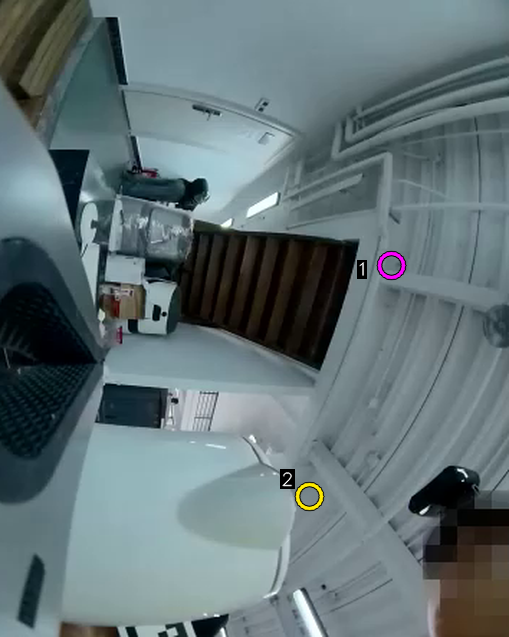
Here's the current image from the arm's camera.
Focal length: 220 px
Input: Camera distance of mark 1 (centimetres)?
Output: Approx. 184 cm
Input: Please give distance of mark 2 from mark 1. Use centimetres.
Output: Approx. 249 cm
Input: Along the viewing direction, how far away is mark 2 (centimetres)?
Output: Approx. 196 cm
